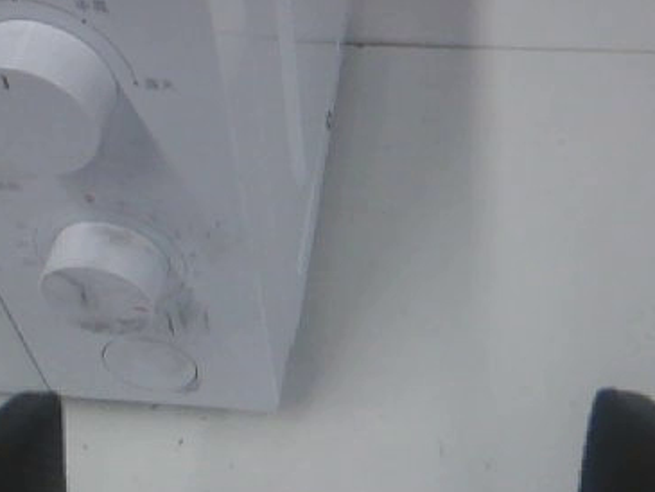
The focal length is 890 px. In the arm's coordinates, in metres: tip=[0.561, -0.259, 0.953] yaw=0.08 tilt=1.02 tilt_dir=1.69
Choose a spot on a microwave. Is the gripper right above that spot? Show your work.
Microwave: pixel (47, 49)
Going straight down, the gripper lands: below the picture
Error right in the picture ≈ -0.067 m
Error up in the picture ≈ 0.117 m
Picture right, in the arm's axes = (cos(yaw), sin(yaw)) = (cos(0.08), sin(0.08)) = (0.997, 0.080)
Picture up, in the arm's axes = (-sin(yaw), cos(yaw)) = (-0.080, 0.997)
Move = error right × picture right + error up × picture up = -0.067 × (0.997, 0.080) + 0.117 × (-0.080, 0.997) = (-0.076, 0.111) m
Target = tip + move = (0.561, -0.259) + (-0.076, 0.111) = (0.485, -0.148) m
Length of the move = √((-0.076)² + 0.111²) = 0.135 m
Lined up (within 0.02 m)? 0.135 ≥ 0.02, so no
